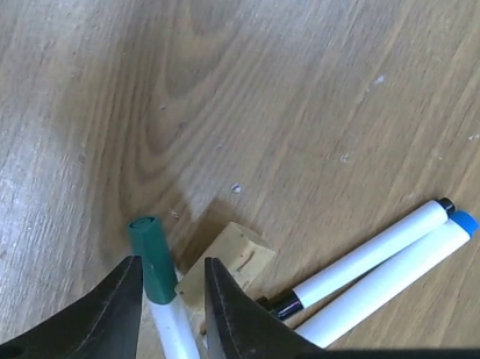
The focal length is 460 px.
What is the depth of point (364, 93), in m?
0.164
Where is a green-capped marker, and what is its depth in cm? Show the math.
Pixel: (145, 230)
Endpoints: (141, 219), (167, 303)
Span in pixels = sqrt((167 - 141)^2 + (303 - 219)^2) = 88 px
True span ≈ 3.2 cm
Depth = focal length * true span / span in pixels = 460 * 3.2 / 88 = 16.7 cm
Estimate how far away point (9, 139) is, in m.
0.148
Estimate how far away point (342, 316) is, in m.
0.183
